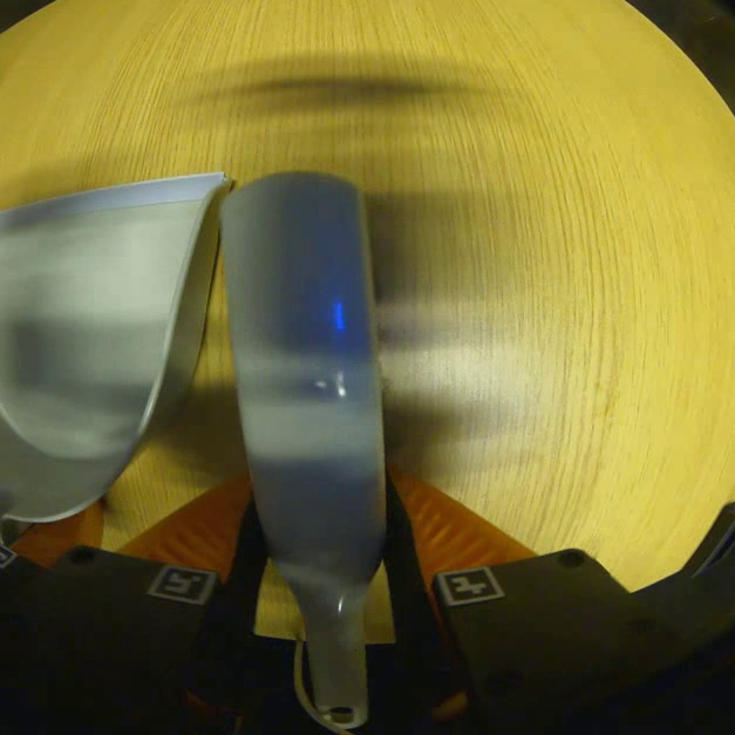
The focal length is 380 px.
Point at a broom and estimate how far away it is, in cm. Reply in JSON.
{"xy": [307, 368], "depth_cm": 9.3}
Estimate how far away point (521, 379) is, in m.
0.13
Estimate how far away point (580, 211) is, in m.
0.13
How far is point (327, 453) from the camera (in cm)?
9.4
